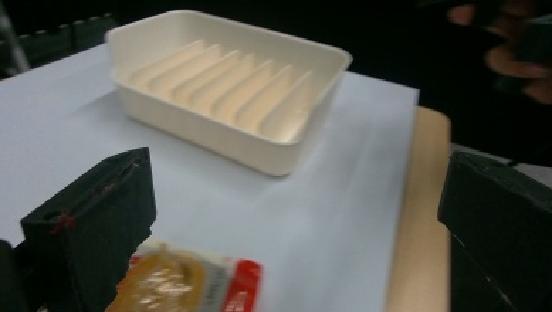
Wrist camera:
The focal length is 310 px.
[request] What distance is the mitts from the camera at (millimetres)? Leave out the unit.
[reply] Not visible.
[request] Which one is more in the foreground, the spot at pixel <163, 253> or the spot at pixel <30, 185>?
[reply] spot at pixel <163, 253>
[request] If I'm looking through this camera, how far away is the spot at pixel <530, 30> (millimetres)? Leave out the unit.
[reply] 169
